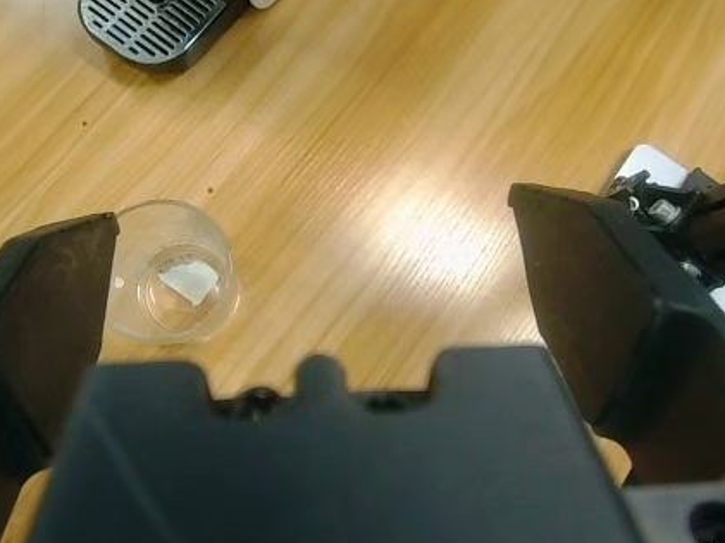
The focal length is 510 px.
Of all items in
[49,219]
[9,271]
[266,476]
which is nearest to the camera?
[266,476]

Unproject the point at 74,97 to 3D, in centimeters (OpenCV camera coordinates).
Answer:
(-20.0, -12.1, 33.3)

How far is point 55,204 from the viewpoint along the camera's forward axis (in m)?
0.319

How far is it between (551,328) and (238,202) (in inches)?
10.56

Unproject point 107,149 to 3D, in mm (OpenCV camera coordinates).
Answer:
(-174, -84, 331)

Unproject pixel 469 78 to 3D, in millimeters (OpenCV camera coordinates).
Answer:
(78, -143, 384)

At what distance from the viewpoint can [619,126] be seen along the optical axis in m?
0.396

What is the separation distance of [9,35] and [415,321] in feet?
1.146

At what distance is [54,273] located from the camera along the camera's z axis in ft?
0.291

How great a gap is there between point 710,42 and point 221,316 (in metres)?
0.430

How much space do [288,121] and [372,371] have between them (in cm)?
18.2

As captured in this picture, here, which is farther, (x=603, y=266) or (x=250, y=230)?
(x=250, y=230)

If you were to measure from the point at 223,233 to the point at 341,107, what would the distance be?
0.126 meters

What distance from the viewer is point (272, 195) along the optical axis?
34.5cm

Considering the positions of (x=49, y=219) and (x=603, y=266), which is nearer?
(x=603, y=266)

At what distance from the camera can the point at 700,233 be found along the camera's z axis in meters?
0.326

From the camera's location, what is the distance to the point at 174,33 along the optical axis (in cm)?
32.6

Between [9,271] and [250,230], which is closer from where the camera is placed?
[9,271]

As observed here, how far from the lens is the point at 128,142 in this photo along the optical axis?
1.095 feet

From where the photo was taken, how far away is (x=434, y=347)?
1.131 ft

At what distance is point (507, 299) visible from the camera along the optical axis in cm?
35.9

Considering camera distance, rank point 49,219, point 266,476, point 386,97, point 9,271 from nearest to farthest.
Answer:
point 266,476
point 9,271
point 49,219
point 386,97

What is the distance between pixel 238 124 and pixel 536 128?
0.216 metres
